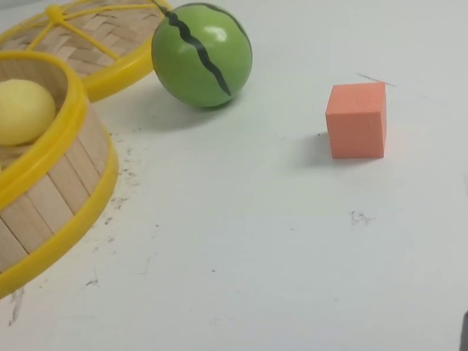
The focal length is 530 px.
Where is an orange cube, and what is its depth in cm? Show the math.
Location: (356, 109)
Endpoints: (355, 84), (356, 158)
Span in the image = sqrt((356 - 355)**2 + (158 - 84)**2) = 74 px
Real span ~ 4.6 cm
Depth = focal length * real span / span in the image = 530 * 4.6 / 74 = 32.9 cm
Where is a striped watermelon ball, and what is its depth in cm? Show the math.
Location: (202, 50)
Endpoints: (152, 55), (251, 55)
Span in the image = 251 - 152 = 99 px
Real span ~ 7.1 cm
Depth = focal length * real span / span in the image = 530 * 7.1 / 99 = 38.0 cm
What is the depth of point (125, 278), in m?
0.313
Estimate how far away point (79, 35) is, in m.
0.496
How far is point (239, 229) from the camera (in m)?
0.322
